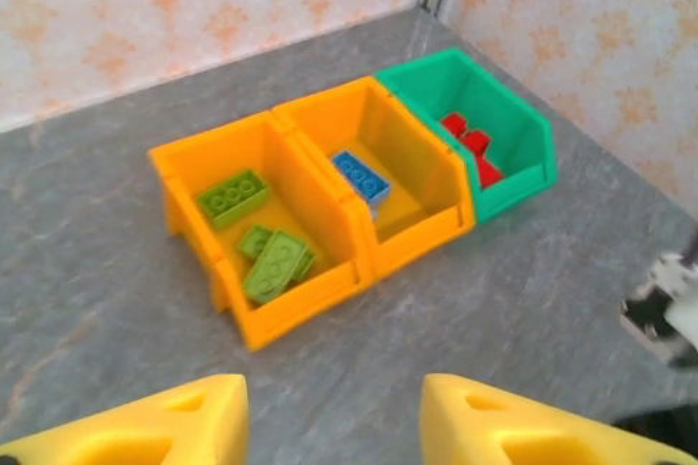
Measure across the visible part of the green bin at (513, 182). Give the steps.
Physical size: about 18.6 cm
Edge pixels: (431, 55), (532, 196)
Size in pixels = sqrt((532 - 431)^2 + (196 - 55)^2) = 173 px
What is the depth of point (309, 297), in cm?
44.5
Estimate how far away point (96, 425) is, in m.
0.071
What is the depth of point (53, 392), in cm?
40.9
